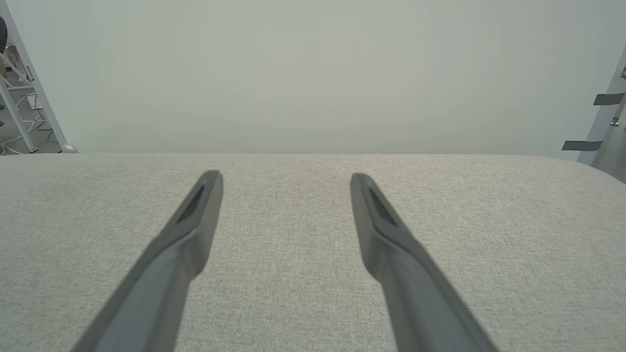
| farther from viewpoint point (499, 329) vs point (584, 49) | Point (584, 49). |
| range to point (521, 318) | 10.2 inches. |
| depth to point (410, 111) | 24.8 inches. |
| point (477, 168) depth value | 17.4 inches. |
